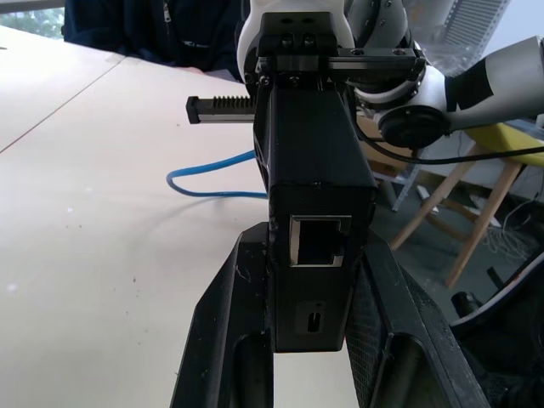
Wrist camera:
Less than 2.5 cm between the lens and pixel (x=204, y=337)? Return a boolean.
false

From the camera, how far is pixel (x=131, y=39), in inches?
30.8 in

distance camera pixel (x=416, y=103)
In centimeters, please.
28.3 cm

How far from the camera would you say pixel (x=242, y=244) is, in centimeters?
8.2 cm

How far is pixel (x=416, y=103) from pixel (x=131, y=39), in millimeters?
741 mm

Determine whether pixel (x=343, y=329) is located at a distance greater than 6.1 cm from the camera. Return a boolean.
true

